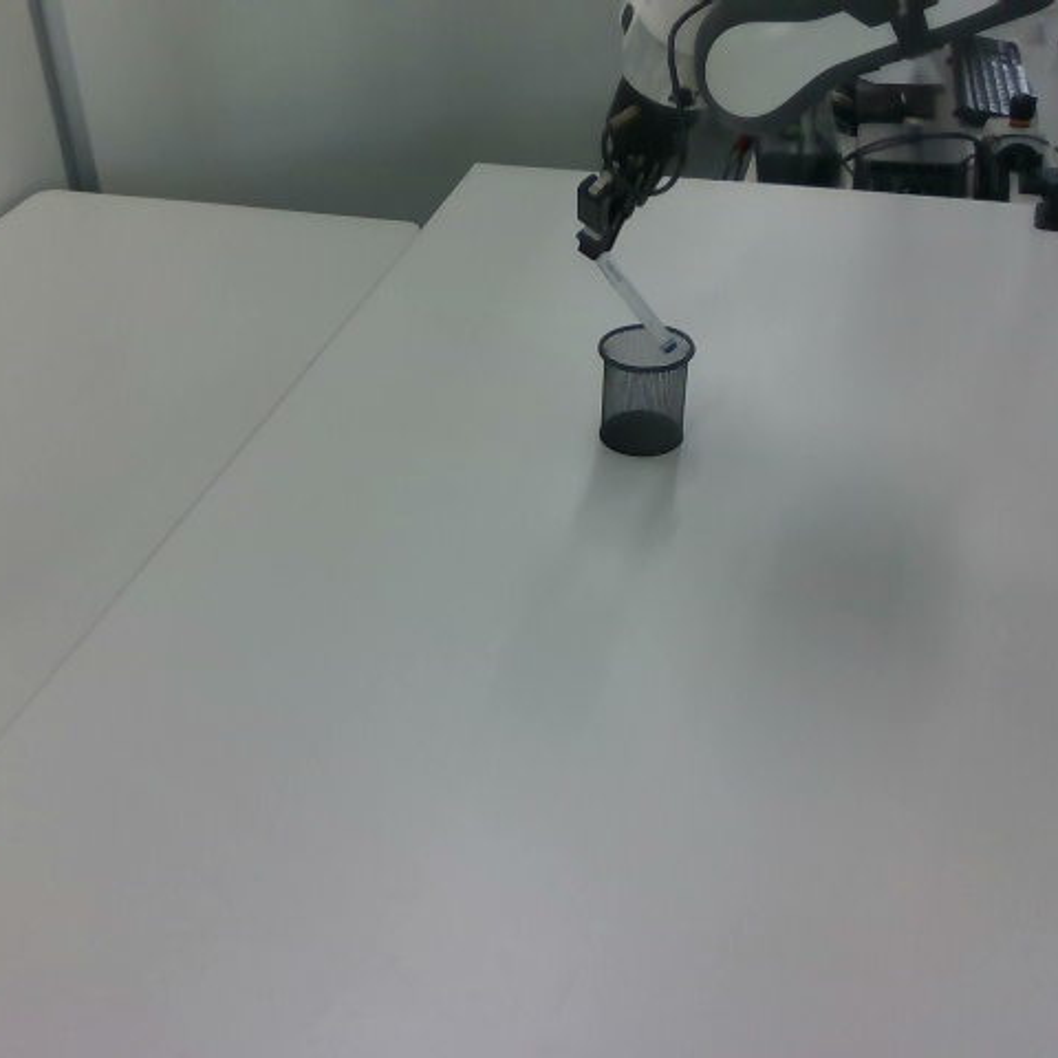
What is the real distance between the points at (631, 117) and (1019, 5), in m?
0.339
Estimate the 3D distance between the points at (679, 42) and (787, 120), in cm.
14.1
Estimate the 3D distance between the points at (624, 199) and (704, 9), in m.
0.195
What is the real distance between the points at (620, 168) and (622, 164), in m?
0.004
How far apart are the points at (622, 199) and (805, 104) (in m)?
0.255
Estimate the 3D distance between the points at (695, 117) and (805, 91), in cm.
18.9
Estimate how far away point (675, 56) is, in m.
1.085
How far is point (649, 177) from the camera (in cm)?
121.6
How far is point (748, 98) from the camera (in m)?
0.977
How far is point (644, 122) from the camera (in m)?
1.140
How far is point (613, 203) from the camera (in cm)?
121.9
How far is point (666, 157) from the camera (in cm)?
116.6
